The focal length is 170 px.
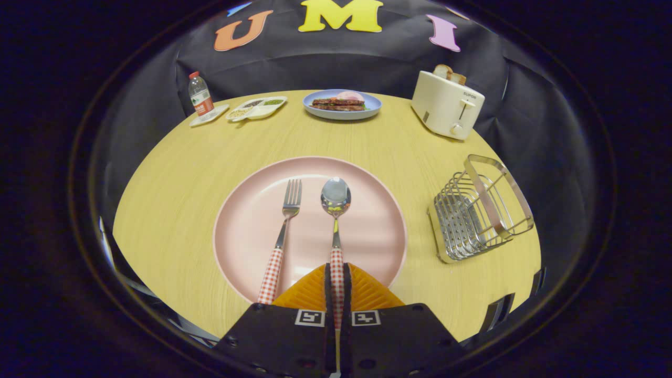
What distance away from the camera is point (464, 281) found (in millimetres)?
134

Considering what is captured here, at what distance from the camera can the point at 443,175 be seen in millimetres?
252

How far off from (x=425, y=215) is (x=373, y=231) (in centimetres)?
8.0

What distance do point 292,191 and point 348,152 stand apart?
12.5 cm

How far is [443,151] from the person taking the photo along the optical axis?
1.006 feet

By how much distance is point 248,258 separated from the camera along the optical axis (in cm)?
14.0

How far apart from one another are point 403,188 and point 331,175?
0.101m

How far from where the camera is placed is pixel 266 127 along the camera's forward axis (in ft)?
1.065

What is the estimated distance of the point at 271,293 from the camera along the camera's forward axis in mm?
103

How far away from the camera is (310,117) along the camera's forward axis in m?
0.359

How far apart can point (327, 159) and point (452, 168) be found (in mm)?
237

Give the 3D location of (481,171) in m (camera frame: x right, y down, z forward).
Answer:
(0.308, -0.051, 0.272)

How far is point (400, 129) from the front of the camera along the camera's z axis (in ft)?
1.140

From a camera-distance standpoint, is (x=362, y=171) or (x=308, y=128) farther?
(x=308, y=128)

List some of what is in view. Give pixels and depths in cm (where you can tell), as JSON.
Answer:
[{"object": "desk", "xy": [173, 173]}, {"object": "steel spoon", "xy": [336, 210], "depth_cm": 18.9}, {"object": "matching steel fork", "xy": [286, 226], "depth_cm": 17.1}, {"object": "round pink plate", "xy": [247, 220], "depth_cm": 17.0}, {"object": "wire cutlery holder", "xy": [480, 210]}]

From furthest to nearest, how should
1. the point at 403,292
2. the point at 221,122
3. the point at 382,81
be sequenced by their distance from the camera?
the point at 382,81, the point at 221,122, the point at 403,292

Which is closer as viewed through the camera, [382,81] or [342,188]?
[342,188]

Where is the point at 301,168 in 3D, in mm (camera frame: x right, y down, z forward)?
(-52, -36, 219)
